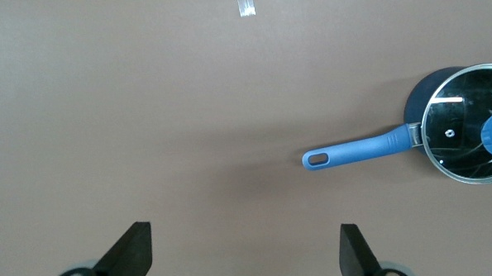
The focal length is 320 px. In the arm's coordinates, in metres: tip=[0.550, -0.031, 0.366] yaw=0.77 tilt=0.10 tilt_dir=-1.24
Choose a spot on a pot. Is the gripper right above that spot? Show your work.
Pot: pixel (465, 113)
Going straight down, the gripper lands at: (270, 106)
Gap right in the image ≈ 0.273 m
Gap up in the image ≈ 0.001 m
Image right, in the arm's axes = (cos(yaw), sin(yaw)) = (cos(0.77), sin(0.77)) = (0.718, 0.696)
Image up, in the arm's axes = (-sin(yaw), cos(yaw)) = (-0.696, 0.718)
Move = gap right * image right + gap up * image up = 0.273 * (0.718, 0.696) + 0.001 * (-0.696, 0.718) = (0.195, 0.191) m
Target = tip + move = (0.550, -0.031) + (0.195, 0.191) = (0.745, 0.160) m
Length of the move = sqrt(0.195^2 + 0.191^2) = 0.273 m
Lined up (within 0.02 m)? 0.273 >= 0.02, so no
